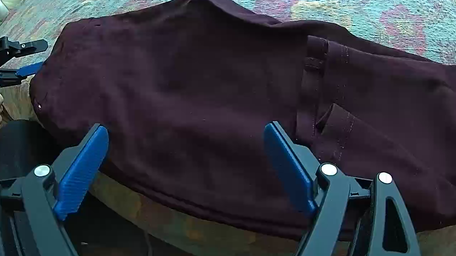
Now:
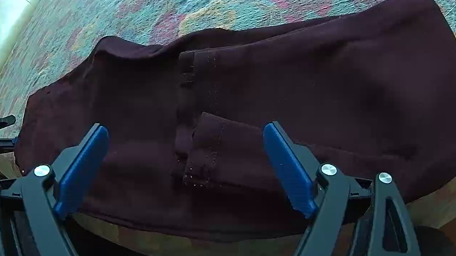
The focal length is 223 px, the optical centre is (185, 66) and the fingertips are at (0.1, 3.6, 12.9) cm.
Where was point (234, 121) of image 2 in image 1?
[360, 119]
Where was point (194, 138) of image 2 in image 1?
[325, 127]
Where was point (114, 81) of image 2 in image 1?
[212, 36]
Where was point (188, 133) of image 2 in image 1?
[310, 119]
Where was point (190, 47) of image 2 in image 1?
[318, 34]
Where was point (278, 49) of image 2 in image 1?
[393, 69]
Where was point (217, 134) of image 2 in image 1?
[347, 129]
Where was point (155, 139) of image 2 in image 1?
[261, 114]
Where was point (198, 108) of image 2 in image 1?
[325, 97]
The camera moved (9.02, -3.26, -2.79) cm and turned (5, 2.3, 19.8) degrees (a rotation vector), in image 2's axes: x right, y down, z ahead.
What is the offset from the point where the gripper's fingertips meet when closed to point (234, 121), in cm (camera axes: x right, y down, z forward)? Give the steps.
Same point in image 1: (360, 119)
Lens distortion: too large to triangulate
Estimated depth ≈ 15.3 cm
Right of the camera ≈ 3.5 cm
Down from the camera ≈ 3.9 cm
Offset = (right, down, depth) - fingertips = (3.5, 3.9, 15.3) - (0.1, 3.6, 12.9) = (3.4, 0.3, 2.4) cm
Would the fingertips close on that exact spot? no
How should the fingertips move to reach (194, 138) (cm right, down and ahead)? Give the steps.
Same point in image 1: (325, 127)
Lens distortion: too large to triangulate
Estimated depth ≈ 15.1 cm
Right of the camera ≈ 0.7 cm
Down from the camera ≈ 5.1 cm
Offset = (right, down, depth) - fingertips = (0.7, 5.1, 15.1) - (0.1, 3.6, 12.9) = (0.6, 1.5, 2.2) cm
Would the fingertips close on that exact spot? no
